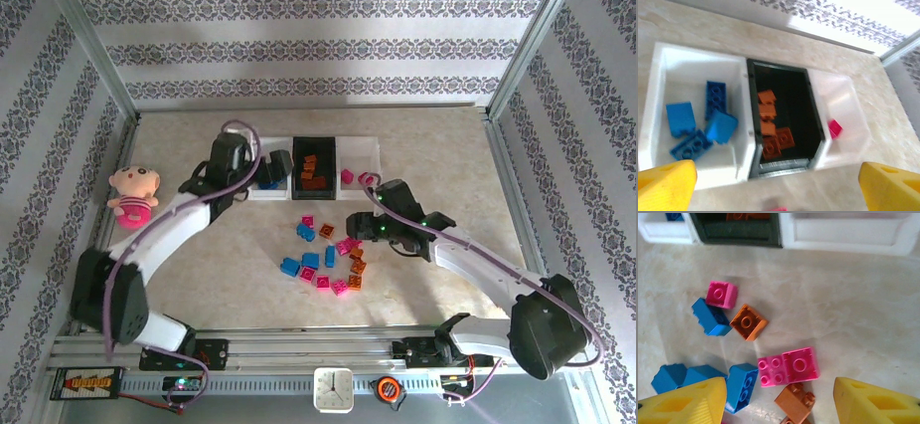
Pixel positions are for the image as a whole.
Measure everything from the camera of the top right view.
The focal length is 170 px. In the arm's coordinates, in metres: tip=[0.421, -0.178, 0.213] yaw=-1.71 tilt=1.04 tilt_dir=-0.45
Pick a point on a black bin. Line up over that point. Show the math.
Black bin: at (792, 88)
Where the gripper would land: (711, 189)
Offset right in the picture ≈ 0.113 m
Offset up in the picture ≈ 0.187 m
Picture right, in the arm's axes = (cos(yaw), sin(yaw)) = (cos(-1.71), sin(-1.71)) = (-0.139, -0.990)
Picture up, in the arm's axes = (-sin(yaw), cos(yaw)) = (0.990, -0.139)
Move = offset right * picture right + offset up * picture up = 0.113 * (-0.139, -0.990) + 0.187 * (0.990, -0.139) = (0.169, -0.138) m
Target = tip + move = (0.421, -0.178) + (0.169, -0.138) = (0.590, -0.316) m
Distance to move = sqrt(0.169^2 + (-0.138)^2) = 0.218 m
Lined up to begin with (within 0.02 m)? 0.218 >= 0.02, so no
